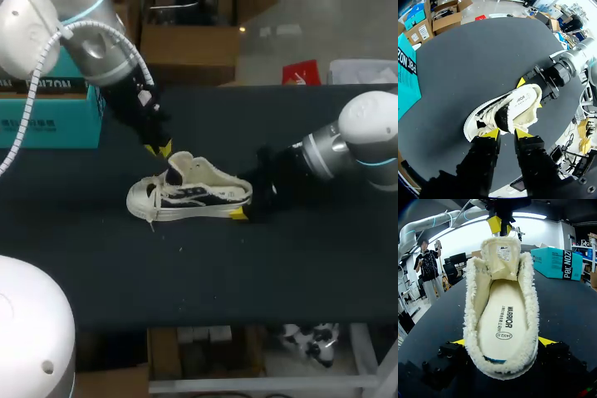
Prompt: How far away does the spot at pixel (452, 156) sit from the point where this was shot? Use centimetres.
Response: 21.8

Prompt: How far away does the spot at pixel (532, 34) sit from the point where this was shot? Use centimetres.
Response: 35.1

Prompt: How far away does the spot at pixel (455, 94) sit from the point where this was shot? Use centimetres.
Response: 24.6

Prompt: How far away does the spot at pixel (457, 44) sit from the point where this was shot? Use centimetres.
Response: 26.2

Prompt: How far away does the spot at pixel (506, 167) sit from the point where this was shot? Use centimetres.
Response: 24.7

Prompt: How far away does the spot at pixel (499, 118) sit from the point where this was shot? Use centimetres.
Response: 17.3

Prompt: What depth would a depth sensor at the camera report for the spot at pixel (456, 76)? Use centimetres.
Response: 25.2

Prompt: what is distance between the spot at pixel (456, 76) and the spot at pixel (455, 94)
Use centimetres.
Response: 5.8

